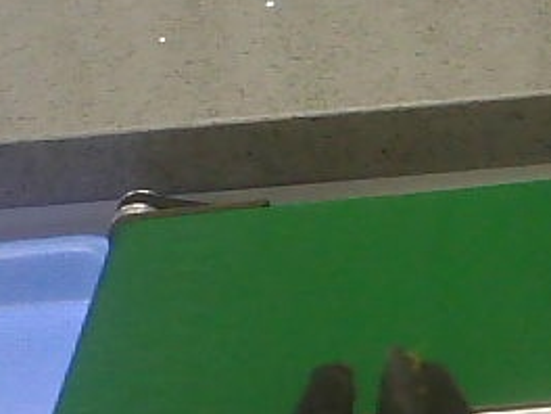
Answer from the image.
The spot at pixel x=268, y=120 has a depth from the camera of 531 mm.
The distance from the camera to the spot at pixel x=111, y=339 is 440 mm.
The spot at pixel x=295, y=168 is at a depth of 545 mm.
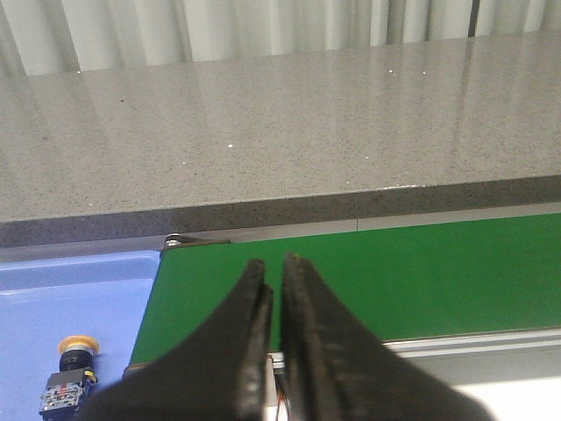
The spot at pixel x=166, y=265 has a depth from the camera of 464 mm.
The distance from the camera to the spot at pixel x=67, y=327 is 492 mm.
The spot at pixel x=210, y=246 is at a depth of 483 mm.
